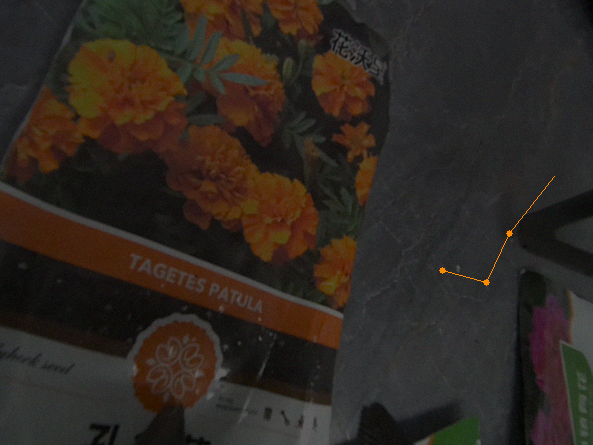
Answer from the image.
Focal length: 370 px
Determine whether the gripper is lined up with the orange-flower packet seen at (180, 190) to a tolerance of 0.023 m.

no

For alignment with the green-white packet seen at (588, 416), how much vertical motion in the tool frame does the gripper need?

0.088 m down

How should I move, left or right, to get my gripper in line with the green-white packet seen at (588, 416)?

right

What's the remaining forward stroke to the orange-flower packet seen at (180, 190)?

0.034 m

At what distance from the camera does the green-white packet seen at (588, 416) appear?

0.190 m

